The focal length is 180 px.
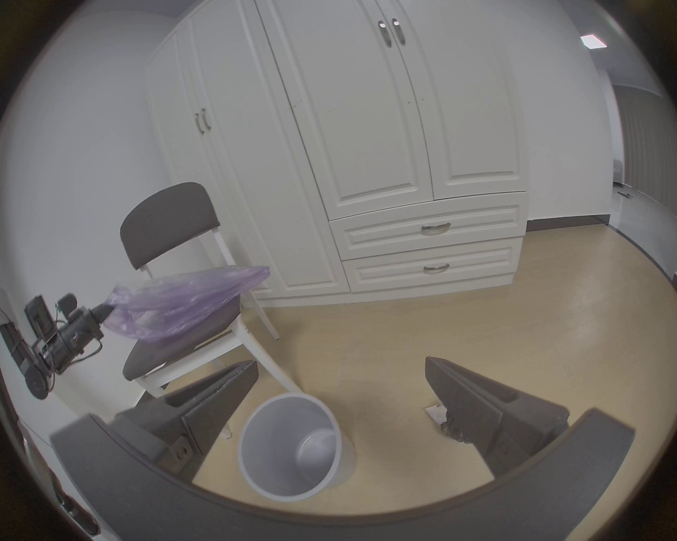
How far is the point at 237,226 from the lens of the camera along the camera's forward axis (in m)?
0.804

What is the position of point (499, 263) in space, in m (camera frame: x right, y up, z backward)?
(0.690, 0.034, -0.636)

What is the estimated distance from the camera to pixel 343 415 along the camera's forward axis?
0.483 m

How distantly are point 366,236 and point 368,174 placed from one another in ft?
0.768

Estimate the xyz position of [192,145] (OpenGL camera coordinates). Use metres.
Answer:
(-0.680, 0.580, -0.598)

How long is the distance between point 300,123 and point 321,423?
3.064ft

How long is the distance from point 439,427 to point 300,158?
96.0 cm

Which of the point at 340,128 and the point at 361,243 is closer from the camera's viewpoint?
the point at 340,128

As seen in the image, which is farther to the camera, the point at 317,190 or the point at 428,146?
the point at 317,190

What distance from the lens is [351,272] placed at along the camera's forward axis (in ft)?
2.708

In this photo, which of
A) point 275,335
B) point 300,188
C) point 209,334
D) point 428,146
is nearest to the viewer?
point 209,334

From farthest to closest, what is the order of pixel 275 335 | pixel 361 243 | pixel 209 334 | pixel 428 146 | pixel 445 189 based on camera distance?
pixel 275 335 > pixel 361 243 > pixel 445 189 > pixel 428 146 > pixel 209 334

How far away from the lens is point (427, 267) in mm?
729

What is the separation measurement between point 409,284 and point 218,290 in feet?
2.398

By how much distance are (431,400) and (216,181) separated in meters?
1.180

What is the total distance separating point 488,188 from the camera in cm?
50.3

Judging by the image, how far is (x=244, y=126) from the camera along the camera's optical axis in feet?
1.769

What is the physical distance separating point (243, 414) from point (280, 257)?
69.3cm

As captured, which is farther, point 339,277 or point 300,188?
point 339,277

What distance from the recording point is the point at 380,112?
1.510 ft

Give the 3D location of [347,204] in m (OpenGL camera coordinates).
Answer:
(0.032, 0.245, -0.654)

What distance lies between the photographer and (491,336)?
53.3 cm

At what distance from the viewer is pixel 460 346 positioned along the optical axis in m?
0.557
